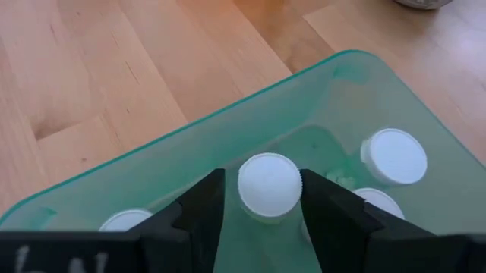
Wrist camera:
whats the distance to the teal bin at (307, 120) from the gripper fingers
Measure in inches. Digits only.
3.7
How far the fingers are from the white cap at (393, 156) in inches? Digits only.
2.3
